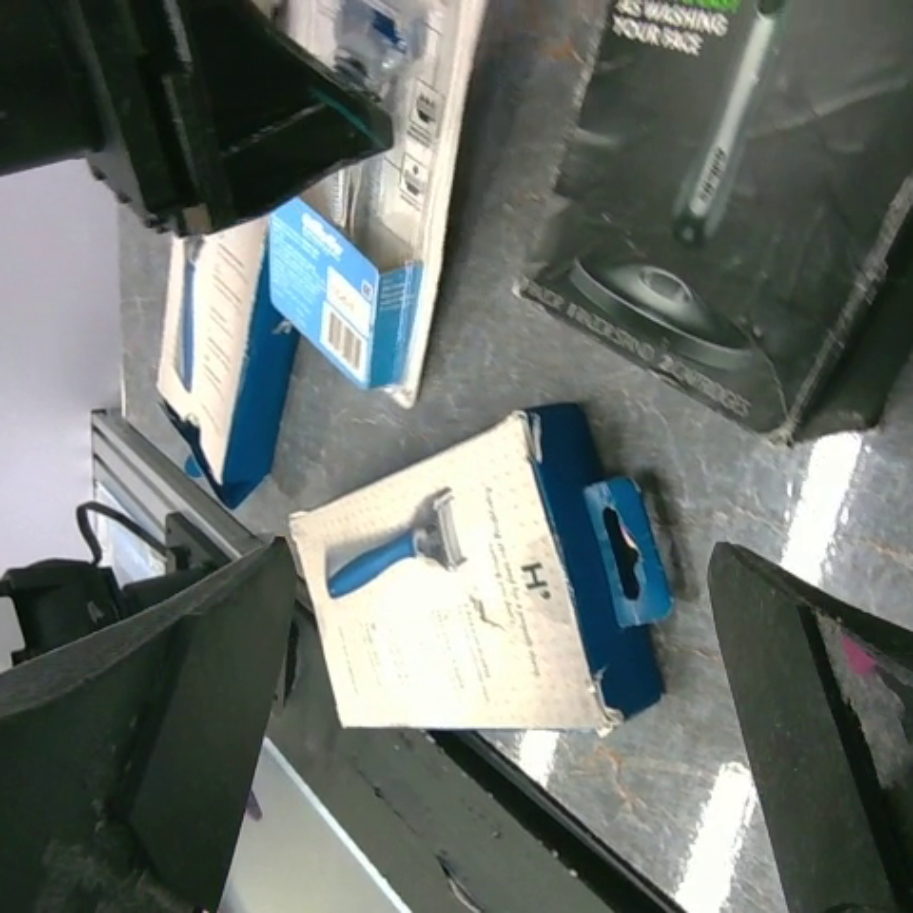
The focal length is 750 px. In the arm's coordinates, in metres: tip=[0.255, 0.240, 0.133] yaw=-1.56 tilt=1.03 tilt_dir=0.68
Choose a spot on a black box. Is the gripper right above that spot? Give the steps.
Black box: at (786, 166)
Where the gripper would land: (778, 488)
Error right in the image ≈ 0.024 m
Error up in the image ≈ 0.084 m
Image right, in the arm's axes = (cos(yaw), sin(yaw)) = (cos(-1.56), sin(-1.56)) = (0.011, -1.000)
Image up, in the arm's axes = (-sin(yaw), cos(yaw)) = (1.000, 0.011)
Move = error right * image right + error up * image up = 0.024 * (0.011, -1.000) + 0.084 * (1.000, 0.011) = (0.084, -0.023) m
New position = tip + move = (0.255, 0.240) + (0.084, -0.023) = (0.339, 0.217) m
Length of the move = sqrt(0.084^2 + (-0.023)^2) = 0.087 m
Lined up (within 0.02 m)? 0.087 >= 0.02, so no
